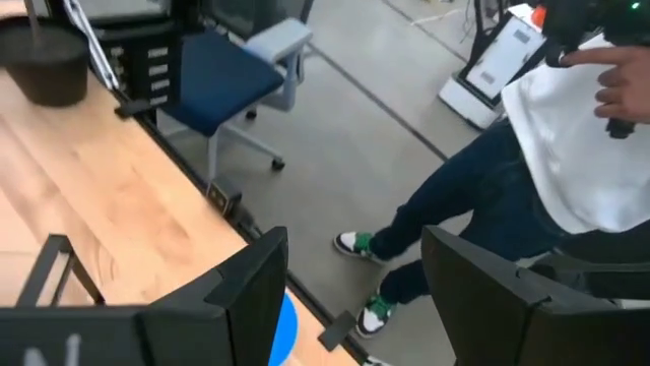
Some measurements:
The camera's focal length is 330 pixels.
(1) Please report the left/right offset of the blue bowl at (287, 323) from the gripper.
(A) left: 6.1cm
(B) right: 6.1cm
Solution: A
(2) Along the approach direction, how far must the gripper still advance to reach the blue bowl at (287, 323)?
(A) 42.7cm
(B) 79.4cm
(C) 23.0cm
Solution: C
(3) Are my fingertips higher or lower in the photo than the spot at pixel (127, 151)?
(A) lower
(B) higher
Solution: A
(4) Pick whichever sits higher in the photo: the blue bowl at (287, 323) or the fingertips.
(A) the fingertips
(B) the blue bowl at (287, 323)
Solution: A
